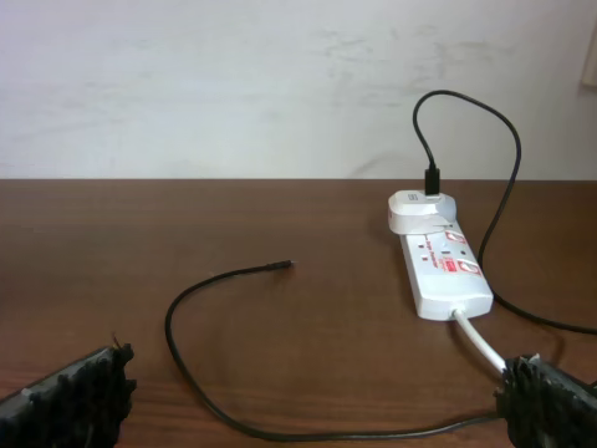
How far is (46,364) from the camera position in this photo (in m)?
0.326

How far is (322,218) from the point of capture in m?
0.511

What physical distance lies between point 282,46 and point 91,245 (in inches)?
13.65

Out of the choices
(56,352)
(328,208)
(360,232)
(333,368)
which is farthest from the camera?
(328,208)

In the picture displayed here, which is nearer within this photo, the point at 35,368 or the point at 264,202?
the point at 35,368

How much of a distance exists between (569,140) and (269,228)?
440 millimetres

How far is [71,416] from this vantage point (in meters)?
0.078

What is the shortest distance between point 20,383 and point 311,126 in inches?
17.39

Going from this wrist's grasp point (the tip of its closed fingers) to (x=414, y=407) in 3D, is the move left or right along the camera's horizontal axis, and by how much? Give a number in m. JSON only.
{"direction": "right", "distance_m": 0.075}

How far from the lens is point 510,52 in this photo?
50.6 centimetres

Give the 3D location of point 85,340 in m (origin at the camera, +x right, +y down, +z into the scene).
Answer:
(-0.178, 0.098, 0.347)

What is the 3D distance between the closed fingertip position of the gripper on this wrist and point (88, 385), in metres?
0.048

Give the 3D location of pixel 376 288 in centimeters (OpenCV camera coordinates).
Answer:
(7.5, 6.2, 38.5)

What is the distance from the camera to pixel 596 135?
540 millimetres

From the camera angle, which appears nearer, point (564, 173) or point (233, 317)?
point (233, 317)

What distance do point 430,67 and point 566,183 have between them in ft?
0.867

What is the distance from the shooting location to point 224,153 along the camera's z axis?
0.622 m

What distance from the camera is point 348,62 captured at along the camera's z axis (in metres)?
0.537

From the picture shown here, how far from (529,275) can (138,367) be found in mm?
364

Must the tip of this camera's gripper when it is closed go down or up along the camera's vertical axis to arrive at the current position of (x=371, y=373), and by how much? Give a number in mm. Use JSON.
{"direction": "down", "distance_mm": 77}

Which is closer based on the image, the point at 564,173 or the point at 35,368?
the point at 35,368

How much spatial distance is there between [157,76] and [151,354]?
1.325 ft

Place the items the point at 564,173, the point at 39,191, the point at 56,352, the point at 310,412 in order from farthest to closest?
the point at 39,191
the point at 564,173
the point at 56,352
the point at 310,412

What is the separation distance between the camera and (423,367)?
29.9 centimetres

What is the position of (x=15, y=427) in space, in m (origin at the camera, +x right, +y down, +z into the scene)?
(-0.044, 0.032, 0.064)

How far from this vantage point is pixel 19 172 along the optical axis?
677mm

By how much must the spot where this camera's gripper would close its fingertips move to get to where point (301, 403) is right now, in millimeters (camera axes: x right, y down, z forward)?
(-2, 90, 185)
